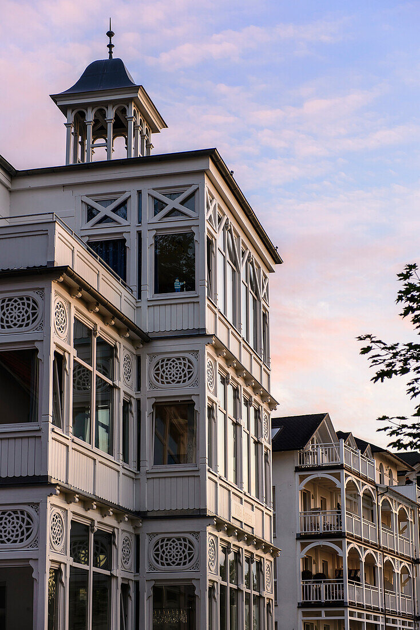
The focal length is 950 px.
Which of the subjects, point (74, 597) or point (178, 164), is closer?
point (74, 597)

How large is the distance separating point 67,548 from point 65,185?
9801mm

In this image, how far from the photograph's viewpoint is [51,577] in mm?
16375

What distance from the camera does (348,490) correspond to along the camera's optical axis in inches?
2046

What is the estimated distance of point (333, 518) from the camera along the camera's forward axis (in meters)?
47.5

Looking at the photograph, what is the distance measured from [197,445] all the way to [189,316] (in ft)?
9.78

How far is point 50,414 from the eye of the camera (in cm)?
1658

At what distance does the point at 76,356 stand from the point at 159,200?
6131 mm

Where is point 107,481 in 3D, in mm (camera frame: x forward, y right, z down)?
(19344, -2070, 3368)

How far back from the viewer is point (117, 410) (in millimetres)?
20359

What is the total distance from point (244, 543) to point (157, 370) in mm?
5463

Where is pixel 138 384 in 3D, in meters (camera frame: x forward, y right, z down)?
(21.70, -1.63, 1.57)

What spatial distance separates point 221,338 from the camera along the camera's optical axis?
918 inches

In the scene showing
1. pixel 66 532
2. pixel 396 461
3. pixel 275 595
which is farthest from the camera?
pixel 396 461

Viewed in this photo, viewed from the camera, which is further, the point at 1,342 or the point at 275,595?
the point at 275,595

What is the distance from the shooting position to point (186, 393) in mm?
21422

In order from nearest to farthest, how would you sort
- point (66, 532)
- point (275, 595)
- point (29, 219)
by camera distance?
point (66, 532), point (29, 219), point (275, 595)

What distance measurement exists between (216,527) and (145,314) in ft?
16.8

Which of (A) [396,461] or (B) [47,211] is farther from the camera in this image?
(A) [396,461]

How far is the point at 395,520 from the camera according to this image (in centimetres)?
5650

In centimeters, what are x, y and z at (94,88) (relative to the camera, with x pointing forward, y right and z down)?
(2533, -307, -600)

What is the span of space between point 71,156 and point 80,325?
797 cm

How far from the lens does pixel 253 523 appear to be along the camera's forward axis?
25203mm
